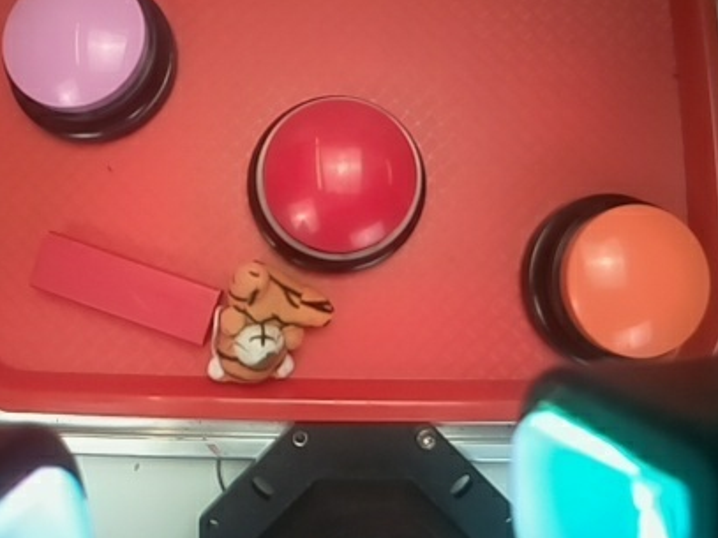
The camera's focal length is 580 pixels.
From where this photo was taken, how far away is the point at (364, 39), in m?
0.301 m
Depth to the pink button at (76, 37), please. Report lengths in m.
0.254 m
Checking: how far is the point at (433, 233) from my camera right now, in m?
0.296 m
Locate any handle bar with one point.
not visible
